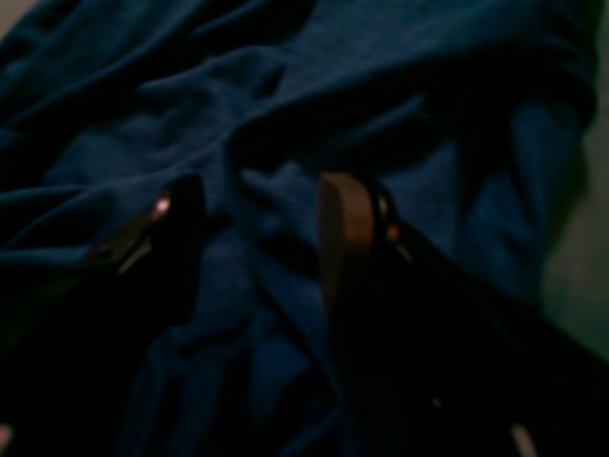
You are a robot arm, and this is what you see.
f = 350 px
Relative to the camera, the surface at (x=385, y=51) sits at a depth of thirteen centimetres.
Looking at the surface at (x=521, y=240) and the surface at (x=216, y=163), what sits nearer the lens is the surface at (x=521, y=240).
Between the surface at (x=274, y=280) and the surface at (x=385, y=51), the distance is nine centimetres.
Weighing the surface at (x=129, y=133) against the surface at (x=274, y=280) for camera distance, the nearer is the surface at (x=274, y=280).
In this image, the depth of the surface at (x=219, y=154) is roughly fourteen centimetres.
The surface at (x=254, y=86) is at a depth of fourteen centimetres.
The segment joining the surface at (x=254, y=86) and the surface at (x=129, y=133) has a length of six centimetres.
